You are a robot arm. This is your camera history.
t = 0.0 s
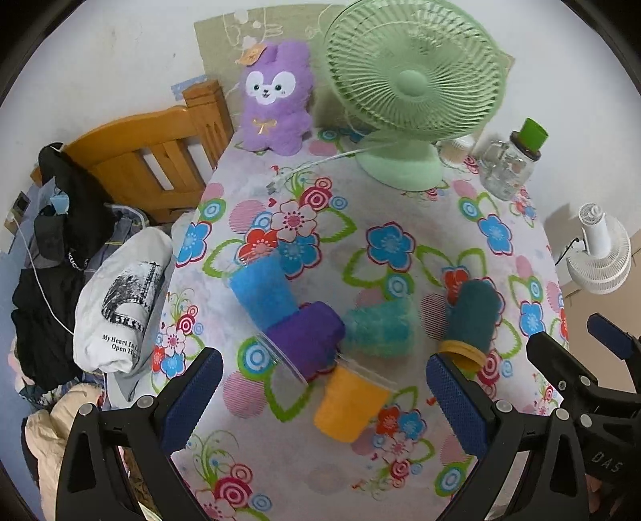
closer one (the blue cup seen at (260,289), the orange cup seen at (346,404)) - The orange cup
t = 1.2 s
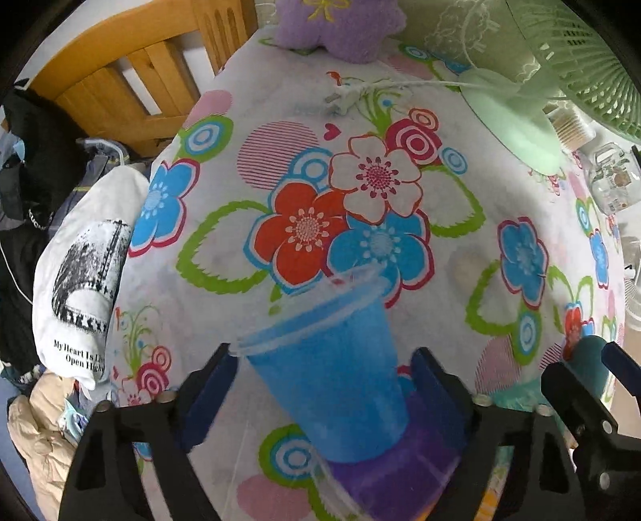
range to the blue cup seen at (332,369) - 3.2 in
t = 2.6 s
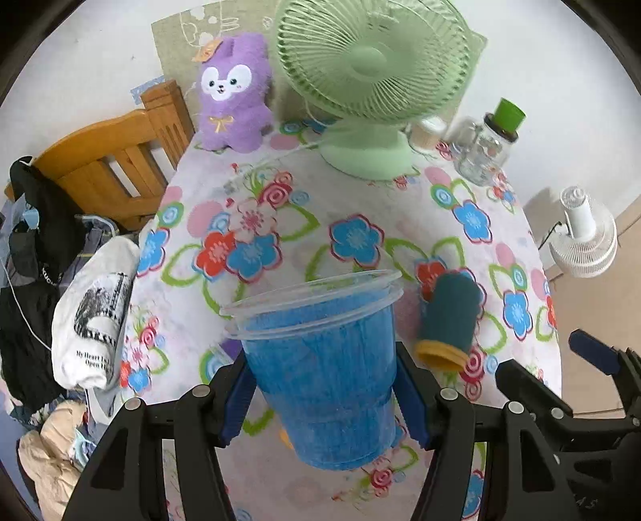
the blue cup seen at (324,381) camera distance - 3.1 in
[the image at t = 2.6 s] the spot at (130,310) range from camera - 10.6 in
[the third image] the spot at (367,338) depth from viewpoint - 3.2 in
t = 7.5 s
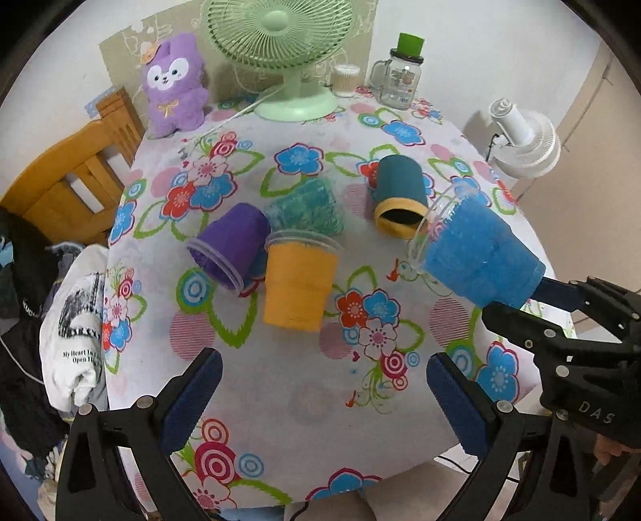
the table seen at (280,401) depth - 8.6 in
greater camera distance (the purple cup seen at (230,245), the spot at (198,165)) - The spot at (198,165)
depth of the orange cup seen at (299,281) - 8.1 in
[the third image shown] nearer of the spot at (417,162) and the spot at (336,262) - The spot at (336,262)
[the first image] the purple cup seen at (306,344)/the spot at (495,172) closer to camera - The purple cup seen at (306,344)
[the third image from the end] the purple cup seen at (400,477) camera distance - 3.1 in
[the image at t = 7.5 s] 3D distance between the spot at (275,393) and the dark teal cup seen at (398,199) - 9.4 in
